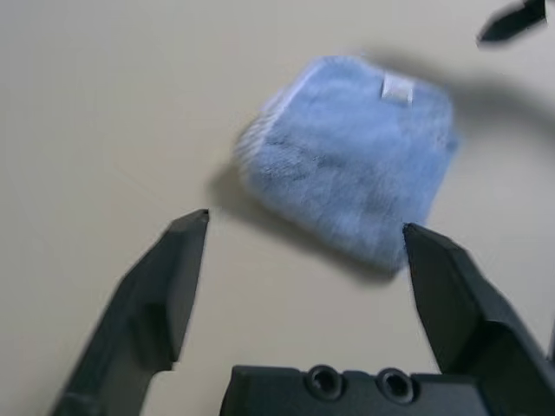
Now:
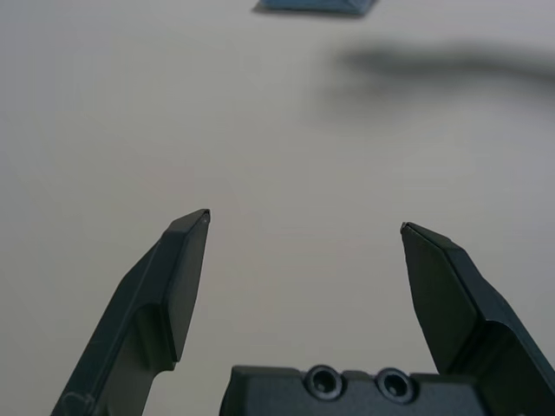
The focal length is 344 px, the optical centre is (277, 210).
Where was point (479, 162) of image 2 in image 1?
[490, 198]
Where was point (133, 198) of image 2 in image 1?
[140, 111]
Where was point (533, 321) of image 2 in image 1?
hidden
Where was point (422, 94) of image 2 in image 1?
[460, 114]
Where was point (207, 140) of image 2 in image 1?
[233, 83]
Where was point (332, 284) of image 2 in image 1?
[303, 261]
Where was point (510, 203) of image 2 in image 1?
[504, 247]
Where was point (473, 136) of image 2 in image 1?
[494, 172]
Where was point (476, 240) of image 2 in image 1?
hidden
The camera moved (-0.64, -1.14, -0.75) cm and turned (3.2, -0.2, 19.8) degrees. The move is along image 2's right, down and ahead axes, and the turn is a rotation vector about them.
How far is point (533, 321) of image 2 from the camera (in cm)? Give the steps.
Match in image 1: hidden, so can't triangulate
Estimated depth ≈ 19.4 cm
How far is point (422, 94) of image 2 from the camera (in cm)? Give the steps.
Match in image 1: (460, 114)
Lens distortion: small
Without the rotation = (460, 114) rotated by (-3.2, 0.2, -19.8) degrees = (419, 79)
Shift in y = 79 − 94 = -15 px
Pixels from centre = 79 − 210 = -131 px
Depth = (focal length × move down − pixels from centre × move ahead) / shift = (344 × (-1.14) − (-131) × (-0.75)) / (-15) = (-392.16 − 98.25) / (-15) = -490.41 / (-15) = 32.7 cm
